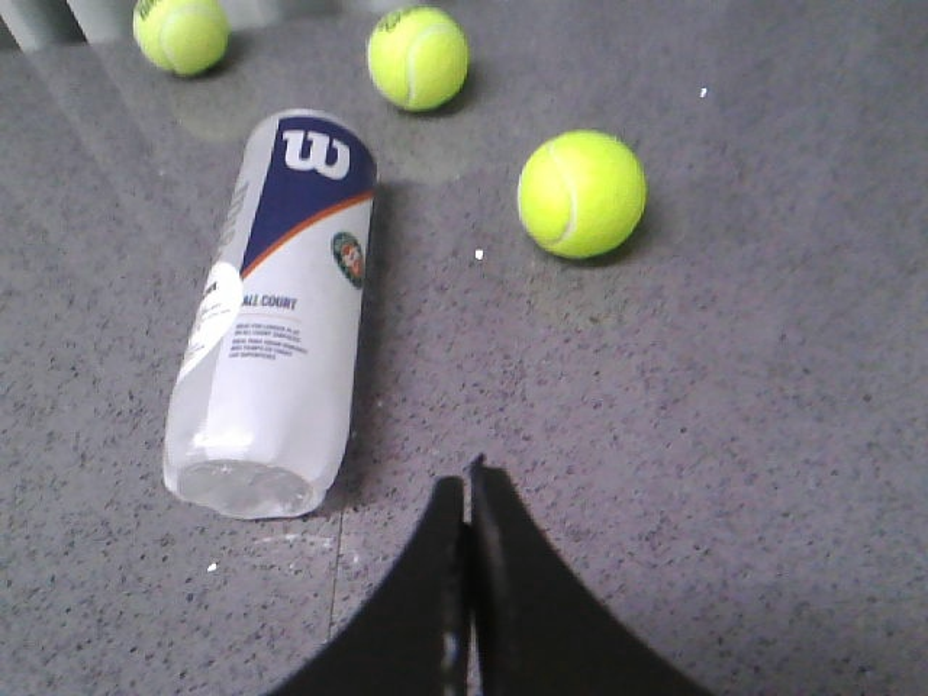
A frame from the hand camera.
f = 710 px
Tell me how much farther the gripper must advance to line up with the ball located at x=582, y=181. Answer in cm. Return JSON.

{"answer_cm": 24.9}

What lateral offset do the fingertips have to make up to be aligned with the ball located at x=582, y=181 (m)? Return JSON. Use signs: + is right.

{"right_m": 0.057}

